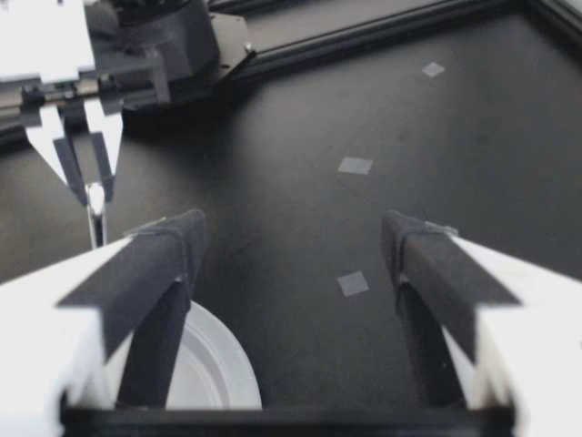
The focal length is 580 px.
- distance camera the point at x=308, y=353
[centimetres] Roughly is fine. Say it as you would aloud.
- Forty centimetres
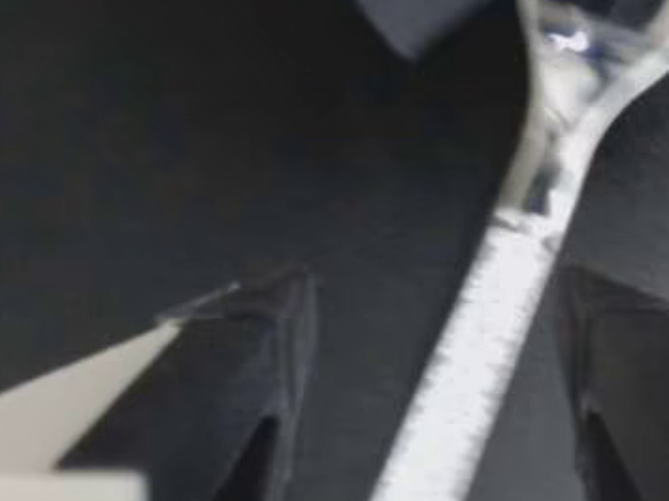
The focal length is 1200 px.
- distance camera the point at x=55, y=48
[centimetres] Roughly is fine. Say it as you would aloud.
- Nineteen centimetres
